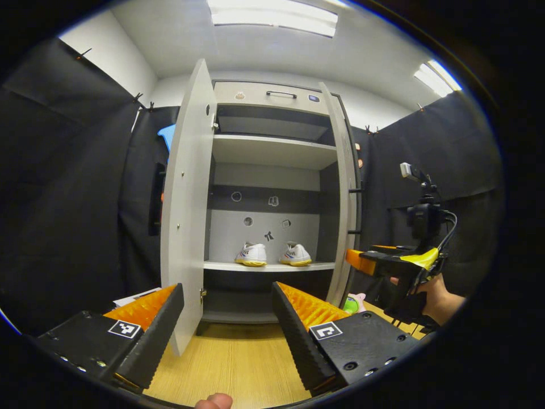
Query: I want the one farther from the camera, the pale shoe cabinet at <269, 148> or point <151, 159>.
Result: Of the pale shoe cabinet at <269, 148> and point <151, 159>, the camera is farther from point <151, 159>.
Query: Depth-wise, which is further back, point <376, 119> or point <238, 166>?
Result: Between point <238, 166> and point <376, 119>, the one that lies farther from the camera is point <376, 119>.
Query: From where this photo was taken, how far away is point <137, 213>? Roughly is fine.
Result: From the viewpoint of this photo, point <137, 213> is 789 mm away.
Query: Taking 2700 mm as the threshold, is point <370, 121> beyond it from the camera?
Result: no
